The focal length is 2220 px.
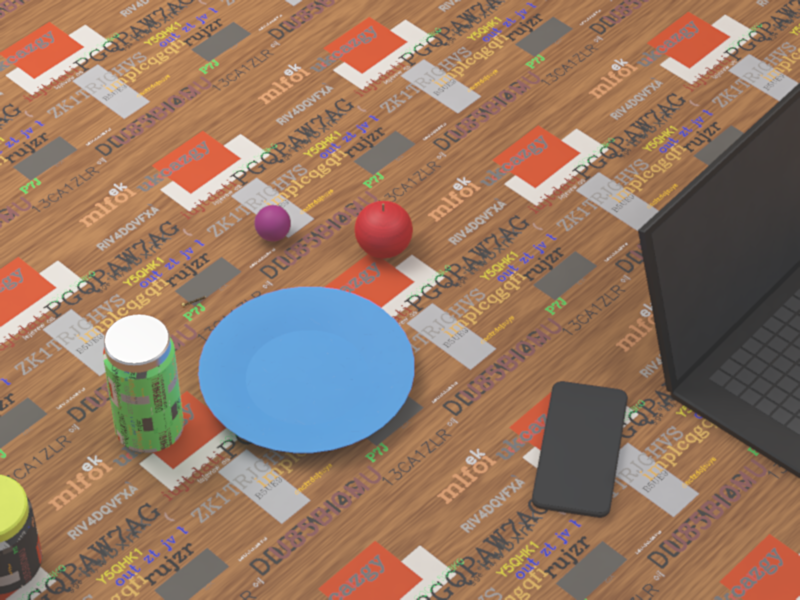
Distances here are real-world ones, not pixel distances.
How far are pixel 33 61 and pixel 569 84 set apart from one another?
629 millimetres

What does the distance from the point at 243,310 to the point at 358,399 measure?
16.4 centimetres

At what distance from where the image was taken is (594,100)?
8.399 feet

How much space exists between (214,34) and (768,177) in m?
0.73

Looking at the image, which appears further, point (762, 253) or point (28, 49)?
point (28, 49)

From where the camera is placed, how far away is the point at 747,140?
2.22m

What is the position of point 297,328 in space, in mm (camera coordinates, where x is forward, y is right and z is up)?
(2326, -107, -30)

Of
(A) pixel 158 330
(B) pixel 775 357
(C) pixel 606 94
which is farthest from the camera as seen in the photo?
(C) pixel 606 94

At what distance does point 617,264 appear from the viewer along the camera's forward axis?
2.39 metres

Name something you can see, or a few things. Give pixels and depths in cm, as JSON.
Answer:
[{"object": "ball", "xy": [272, 223], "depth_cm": 238.6}, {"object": "plate", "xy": [306, 369], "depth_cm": 229.0}]

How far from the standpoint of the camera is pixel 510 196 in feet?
8.07

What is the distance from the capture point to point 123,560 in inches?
84.17

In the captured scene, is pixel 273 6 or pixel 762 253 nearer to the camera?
pixel 762 253

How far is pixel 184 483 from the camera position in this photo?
86.57 inches

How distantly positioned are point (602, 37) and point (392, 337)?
0.54m

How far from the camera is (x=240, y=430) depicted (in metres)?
2.22

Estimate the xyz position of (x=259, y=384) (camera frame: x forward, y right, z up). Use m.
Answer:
(2.277, -0.144, -0.087)

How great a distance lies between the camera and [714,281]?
2251 millimetres
